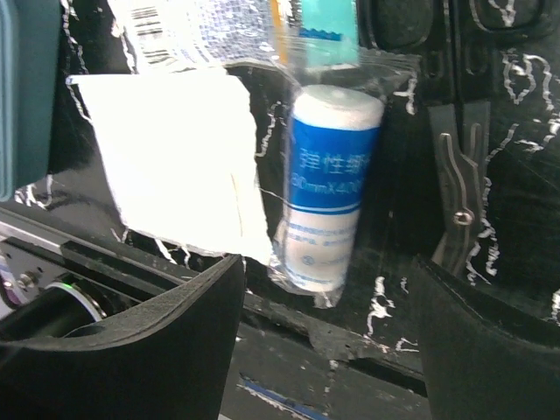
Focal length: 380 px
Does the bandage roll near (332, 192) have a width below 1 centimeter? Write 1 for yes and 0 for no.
0
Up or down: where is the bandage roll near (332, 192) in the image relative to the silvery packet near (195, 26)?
Down
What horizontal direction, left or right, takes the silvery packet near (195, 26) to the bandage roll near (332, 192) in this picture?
Right
